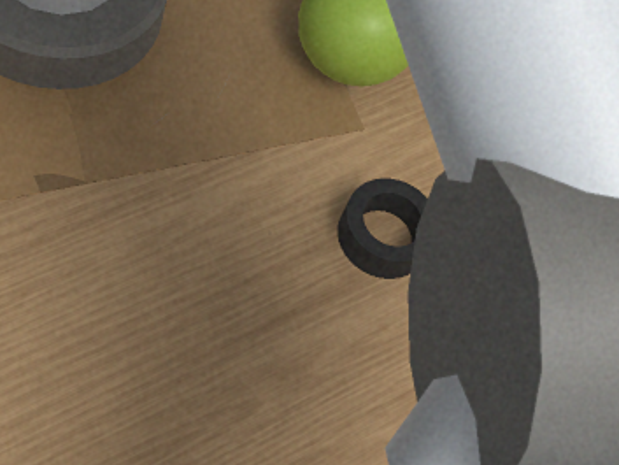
From the camera's viewpoint, the closer of the spot at pixel <360, 239> and the spot at pixel <526, 272> is the spot at pixel <526, 272>.
Of the spot at pixel <570, 90> and the spot at pixel <114, 357>, the more remote from the camera is the spot at pixel <114, 357>.
Measured from the camera, the spot at pixel <148, 30> is 0.683 m away.
Taking depth into account, the spot at pixel <360, 239> and the spot at pixel <148, 30> are 0.157 m apart.
Taking depth into account, the spot at pixel <407, 422> and the spot at pixel <114, 357> are 0.278 m apart.
The distance between the lens and the spot at pixel <332, 460> is 0.621 m.
